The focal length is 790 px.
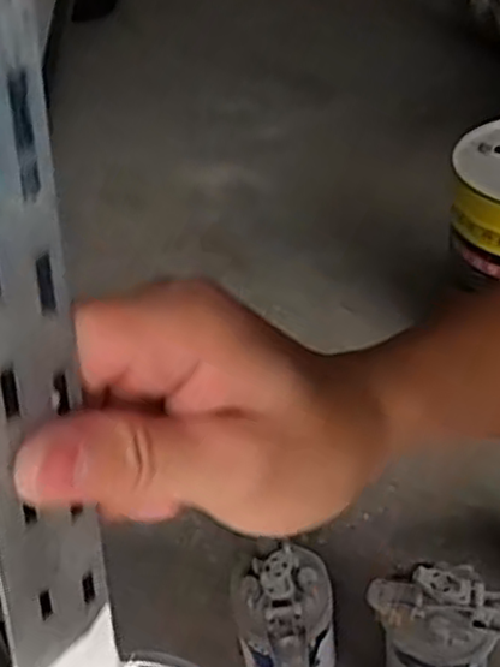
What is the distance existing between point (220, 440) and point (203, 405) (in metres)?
0.010

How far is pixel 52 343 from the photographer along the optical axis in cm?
18.6

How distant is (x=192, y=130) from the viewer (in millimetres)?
1810

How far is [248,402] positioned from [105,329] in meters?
0.042

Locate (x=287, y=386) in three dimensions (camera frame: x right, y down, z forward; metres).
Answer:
(0.010, 0.014, 0.214)

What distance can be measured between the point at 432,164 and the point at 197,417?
1577 millimetres

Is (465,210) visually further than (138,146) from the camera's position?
No

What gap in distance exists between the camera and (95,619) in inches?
8.64

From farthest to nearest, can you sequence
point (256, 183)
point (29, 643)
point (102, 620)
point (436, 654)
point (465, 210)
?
point (256, 183), point (465, 210), point (436, 654), point (102, 620), point (29, 643)

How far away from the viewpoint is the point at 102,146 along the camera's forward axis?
180.2 cm

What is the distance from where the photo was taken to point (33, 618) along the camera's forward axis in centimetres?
20.1

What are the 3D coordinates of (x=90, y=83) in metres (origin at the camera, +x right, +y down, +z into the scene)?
(-0.364, -0.571, 1.762)

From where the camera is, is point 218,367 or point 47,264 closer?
point 47,264

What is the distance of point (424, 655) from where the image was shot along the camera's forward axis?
2.702 ft

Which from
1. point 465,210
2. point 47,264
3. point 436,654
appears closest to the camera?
point 47,264

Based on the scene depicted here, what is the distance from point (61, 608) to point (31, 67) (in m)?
0.134

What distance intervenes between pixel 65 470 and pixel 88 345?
0.030m

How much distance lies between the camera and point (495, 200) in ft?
3.431

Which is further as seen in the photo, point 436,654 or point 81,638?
point 436,654

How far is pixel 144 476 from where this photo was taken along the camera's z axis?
195 millimetres

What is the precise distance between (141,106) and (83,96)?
0.131 meters

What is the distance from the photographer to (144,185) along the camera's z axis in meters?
1.850

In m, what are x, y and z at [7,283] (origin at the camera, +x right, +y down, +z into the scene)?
(-0.053, -0.011, 0.171)
